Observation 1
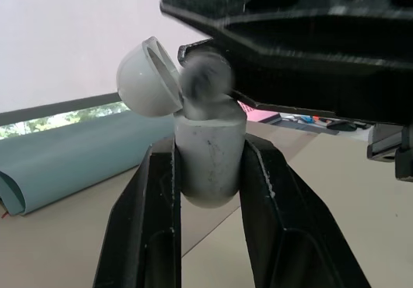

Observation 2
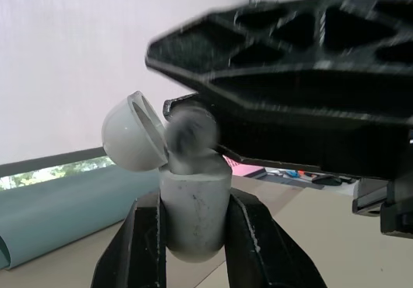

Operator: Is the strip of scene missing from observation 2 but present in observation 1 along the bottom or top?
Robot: Bottom.
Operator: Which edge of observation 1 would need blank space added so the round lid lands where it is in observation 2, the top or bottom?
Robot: Top.
